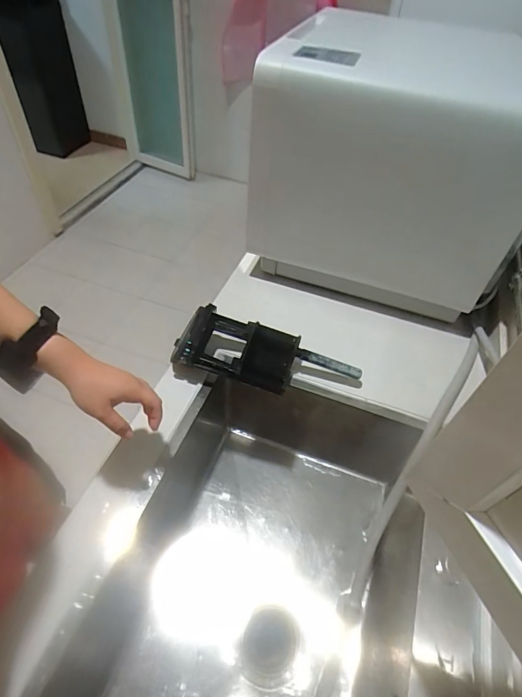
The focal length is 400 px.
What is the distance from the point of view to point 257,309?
835 millimetres

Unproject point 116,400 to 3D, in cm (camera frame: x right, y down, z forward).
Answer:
(-16.1, 5.8, 45.0)

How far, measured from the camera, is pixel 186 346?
24.20 inches

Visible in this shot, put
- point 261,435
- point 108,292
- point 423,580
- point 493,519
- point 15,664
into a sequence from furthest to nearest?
point 108,292 > point 261,435 > point 423,580 > point 15,664 > point 493,519

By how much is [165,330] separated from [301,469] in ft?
3.56

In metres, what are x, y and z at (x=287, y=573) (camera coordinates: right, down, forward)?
(0.044, 0.370, 0.660)

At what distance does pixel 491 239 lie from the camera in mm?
675

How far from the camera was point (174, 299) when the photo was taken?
5.763ft

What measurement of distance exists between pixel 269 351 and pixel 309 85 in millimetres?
389

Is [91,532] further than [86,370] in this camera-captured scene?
Yes

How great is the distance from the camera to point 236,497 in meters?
0.73

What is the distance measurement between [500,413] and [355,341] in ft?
1.98

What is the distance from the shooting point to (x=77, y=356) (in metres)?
0.44

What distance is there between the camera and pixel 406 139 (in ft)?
2.05

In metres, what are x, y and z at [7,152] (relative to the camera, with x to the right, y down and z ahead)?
(-0.853, -0.660, 1.372)

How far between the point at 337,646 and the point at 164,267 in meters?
1.64

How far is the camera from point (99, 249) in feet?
6.18

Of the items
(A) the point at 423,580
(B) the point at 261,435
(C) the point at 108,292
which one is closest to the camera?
(A) the point at 423,580

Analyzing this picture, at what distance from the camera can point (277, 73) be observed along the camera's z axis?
1.856 feet

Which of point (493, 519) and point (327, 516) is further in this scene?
point (327, 516)

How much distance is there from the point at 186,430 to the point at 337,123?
508mm

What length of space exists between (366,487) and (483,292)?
0.41 m

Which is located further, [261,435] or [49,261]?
[49,261]
